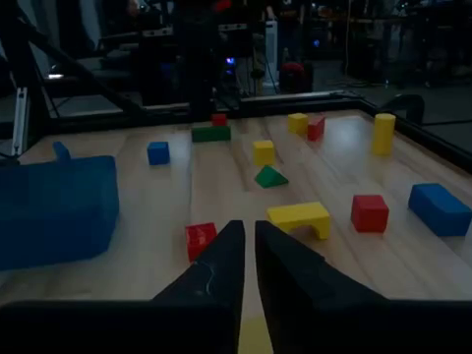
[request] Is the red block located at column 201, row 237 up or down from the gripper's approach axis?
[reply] down
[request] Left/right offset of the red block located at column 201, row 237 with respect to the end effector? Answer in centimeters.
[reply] 3.0 to the left
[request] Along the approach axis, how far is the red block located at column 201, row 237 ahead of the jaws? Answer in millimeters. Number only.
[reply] 183
